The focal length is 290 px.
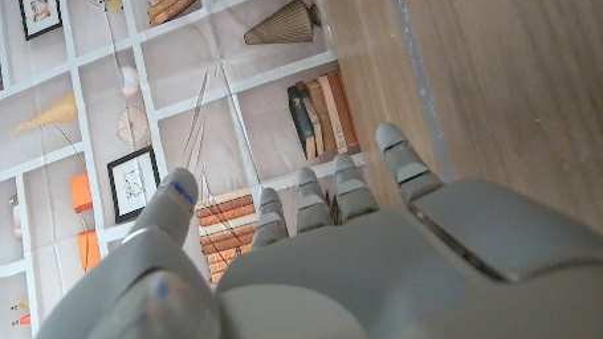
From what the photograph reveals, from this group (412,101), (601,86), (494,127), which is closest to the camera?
(601,86)

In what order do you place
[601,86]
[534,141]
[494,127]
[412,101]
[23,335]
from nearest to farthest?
[601,86] < [534,141] < [494,127] < [412,101] < [23,335]

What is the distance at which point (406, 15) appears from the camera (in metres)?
0.247

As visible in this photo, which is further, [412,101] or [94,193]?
[94,193]

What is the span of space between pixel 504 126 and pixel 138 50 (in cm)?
55.2

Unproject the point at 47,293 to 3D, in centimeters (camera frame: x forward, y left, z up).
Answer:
(46.6, 45.7, -20.6)

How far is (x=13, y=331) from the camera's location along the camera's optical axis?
461mm

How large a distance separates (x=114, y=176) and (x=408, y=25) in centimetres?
49.3

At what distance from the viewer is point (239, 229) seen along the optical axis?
0.473 meters

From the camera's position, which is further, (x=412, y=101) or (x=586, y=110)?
(x=412, y=101)

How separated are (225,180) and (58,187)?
12.69 inches

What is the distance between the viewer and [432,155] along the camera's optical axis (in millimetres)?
267

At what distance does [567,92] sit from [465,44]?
0.066 m

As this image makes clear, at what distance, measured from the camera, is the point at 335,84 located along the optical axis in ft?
1.609

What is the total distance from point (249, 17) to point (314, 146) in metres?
0.237

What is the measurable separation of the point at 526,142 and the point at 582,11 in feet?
0.191

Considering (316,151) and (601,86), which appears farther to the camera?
(316,151)

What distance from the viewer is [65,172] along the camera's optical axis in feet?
1.583

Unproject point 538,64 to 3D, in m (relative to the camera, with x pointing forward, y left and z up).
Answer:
(0.146, -0.101, 0.043)

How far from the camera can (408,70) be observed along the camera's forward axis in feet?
0.874

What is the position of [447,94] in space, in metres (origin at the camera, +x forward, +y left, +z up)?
(0.221, -0.098, 0.048)

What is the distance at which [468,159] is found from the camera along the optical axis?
21.7 centimetres

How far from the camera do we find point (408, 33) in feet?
0.822
